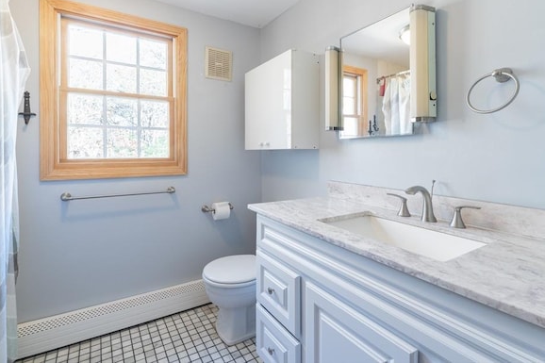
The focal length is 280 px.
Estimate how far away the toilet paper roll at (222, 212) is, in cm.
219.9
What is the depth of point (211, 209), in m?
2.217
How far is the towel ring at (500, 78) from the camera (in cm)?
97.8
